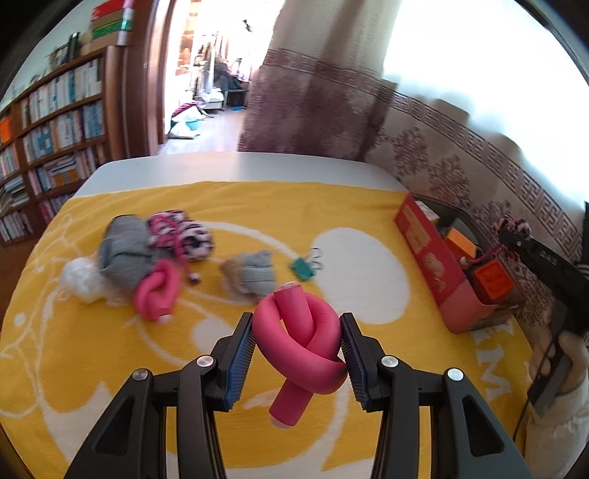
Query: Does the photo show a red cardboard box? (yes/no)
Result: Yes
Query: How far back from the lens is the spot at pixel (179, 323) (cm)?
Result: 17.4
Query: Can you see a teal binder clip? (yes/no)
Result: Yes
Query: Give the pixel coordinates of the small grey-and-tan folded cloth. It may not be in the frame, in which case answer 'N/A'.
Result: (252, 275)
